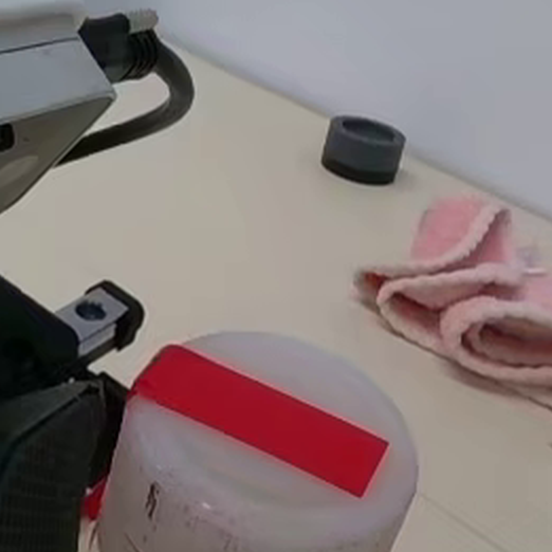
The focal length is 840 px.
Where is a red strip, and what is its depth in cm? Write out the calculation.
Position in the image: (199, 390)
Edges: (148, 365), (375, 469)
Size in the image = sqrt((375 - 148)**2 + (469 - 365)**2) = 250 px
True size ~ 3.3 cm
Depth = focal length * true size / size in the image = 840 * 3.3 / 250 = 11.1 cm
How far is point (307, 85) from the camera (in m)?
0.797
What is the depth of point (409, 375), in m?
0.448
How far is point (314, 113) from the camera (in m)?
0.791
